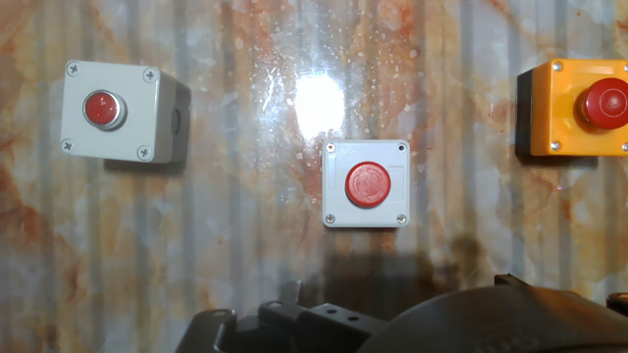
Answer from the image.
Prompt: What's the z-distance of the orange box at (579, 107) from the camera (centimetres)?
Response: Estimated at 35.5 cm.

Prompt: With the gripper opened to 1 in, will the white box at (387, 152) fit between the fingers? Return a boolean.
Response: False

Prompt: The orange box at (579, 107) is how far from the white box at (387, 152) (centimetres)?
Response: Roughly 15.6 cm.

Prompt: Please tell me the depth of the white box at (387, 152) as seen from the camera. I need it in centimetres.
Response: The white box at (387, 152) sits about 35.9 cm away.

